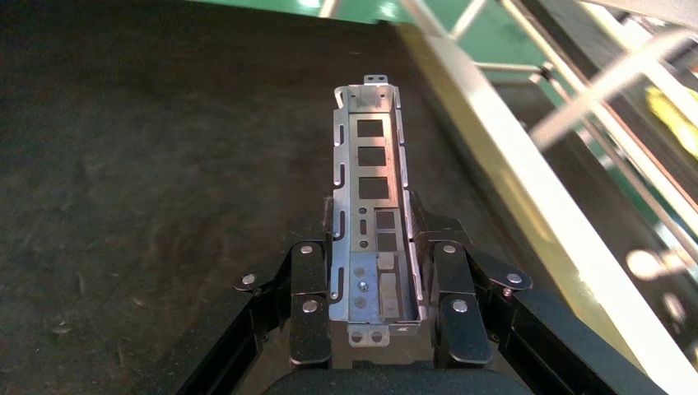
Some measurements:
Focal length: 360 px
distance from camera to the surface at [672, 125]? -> Roughly 71.4 centimetres.
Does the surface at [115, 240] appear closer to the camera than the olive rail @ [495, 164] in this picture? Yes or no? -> yes
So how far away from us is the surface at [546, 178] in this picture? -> 45.0 centimetres from the camera.
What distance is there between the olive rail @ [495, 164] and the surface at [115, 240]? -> I'd say 39.8 centimetres.
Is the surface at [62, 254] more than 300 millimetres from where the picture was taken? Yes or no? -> no
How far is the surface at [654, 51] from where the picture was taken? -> It's about 45.9 centimetres away.
